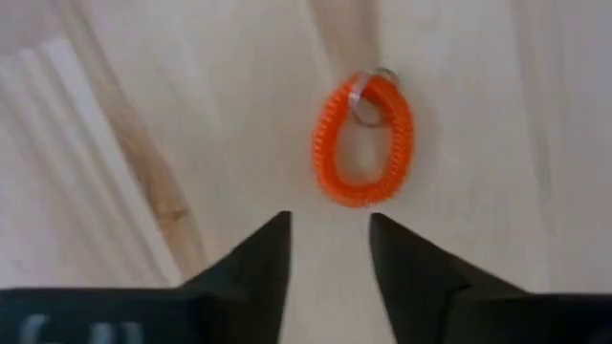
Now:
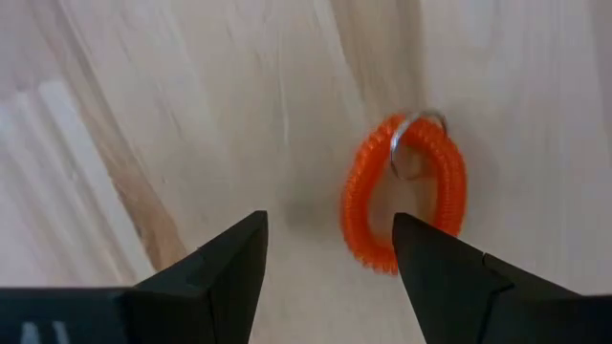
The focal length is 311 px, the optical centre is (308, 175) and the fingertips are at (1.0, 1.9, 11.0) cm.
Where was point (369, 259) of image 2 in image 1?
[335, 197]
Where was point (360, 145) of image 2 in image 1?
[327, 99]
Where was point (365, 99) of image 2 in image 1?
[331, 58]
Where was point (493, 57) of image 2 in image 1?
[436, 27]
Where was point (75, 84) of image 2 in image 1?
[78, 45]
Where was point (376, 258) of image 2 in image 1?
[341, 195]
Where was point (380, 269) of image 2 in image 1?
[345, 205]
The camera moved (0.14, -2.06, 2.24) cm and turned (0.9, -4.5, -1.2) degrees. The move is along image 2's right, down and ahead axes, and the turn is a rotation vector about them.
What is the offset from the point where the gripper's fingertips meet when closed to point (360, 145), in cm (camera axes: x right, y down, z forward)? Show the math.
In image 1: (327, 99)
Lens distortion: small
Without the rotation = (327, 99) rotated by (-0.9, 4.5, 1.2) degrees = (353, 104)
Disparity in y = 104 − 145 = -41 px
Pixels from centre = 104 − 175 = -71 px
Depth = (focal length × move down − pixels from centre × move ahead) ÷ disparity = (311 × (-2.06) − (-71) × 2.24) ÷ (-41) = (-640.66 − (-159.04)) ÷ (-41) = -481.62 ÷ (-41) = 11.7 cm
Right of the camera = (x − centre x) × depth ÷ focal length = (360 − 308) × 11.7 ÷ 311 = 2.0 cm
Down from the camera = (y − centre y) × depth ÷ focal length = (145 − 175) × 11.7 ÷ 311 = -1.1 cm
From the fingertips = (right, down, depth) − fingertips = (2.0, -1.1, 11.7) − (1.0, 1.9, 11.0) = (1.0, -3.0, 0.7) cm
Between the fingers? no
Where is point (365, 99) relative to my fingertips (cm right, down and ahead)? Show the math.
In image 1: (331, 58)
Lens distortion: small
Without the rotation = (331, 58) rotated by (-0.9, 4.5, 1.2) degrees = (358, 63)
Disparity in y = 63 − 99 = -36 px
Pixels from centre = 63 − 175 = -112 px
Depth = (focal length × move down − pixels from centre × move ahead) ÷ disparity = (311 × (-2.06) − (-112) × 2.24) ÷ (-36) = (-640.66 − (-250.88)) ÷ (-36) = -389.78 ÷ (-36) = 10.8 cm
Right of the camera = (x − centre x) × depth ÷ focal length = (365 − 308) × 10.8 ÷ 311 = 2.0 cm
Down from the camera = (y − centre y) × depth ÷ focal length = (99 − 175) × 10.8 ÷ 311 = -2.6 cm
From the fingertips = (right, down, depth) − fingertips = (2.0, -2.6, 10.8) − (1.0, 1.9, 11.0) = (1.0, -4.5, -0.2) cm
Between the fingers? no
